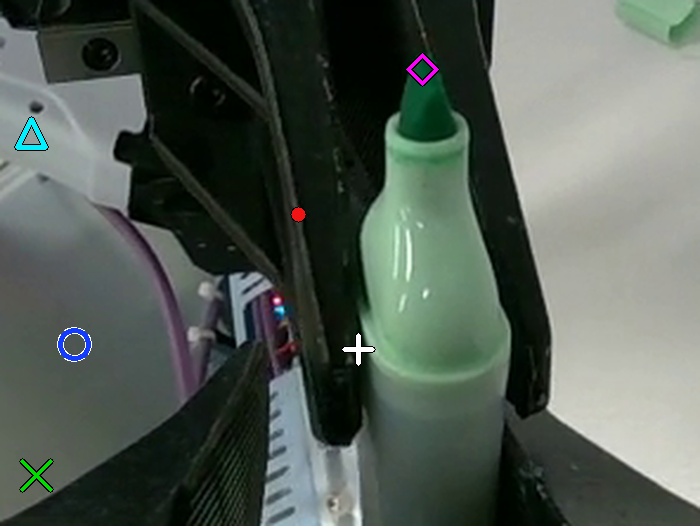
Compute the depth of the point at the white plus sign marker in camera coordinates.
Roughly 3.7 inches
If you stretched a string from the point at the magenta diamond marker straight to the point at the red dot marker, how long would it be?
Roughly 0.9 inches
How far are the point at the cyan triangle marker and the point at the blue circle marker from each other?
Roughly 10.9 inches
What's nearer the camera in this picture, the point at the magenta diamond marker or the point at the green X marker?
The point at the magenta diamond marker
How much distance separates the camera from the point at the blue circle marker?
Roughly 24.6 inches
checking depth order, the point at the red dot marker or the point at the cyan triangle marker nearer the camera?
The point at the red dot marker
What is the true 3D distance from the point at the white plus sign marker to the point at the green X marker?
Roughly 21.6 inches
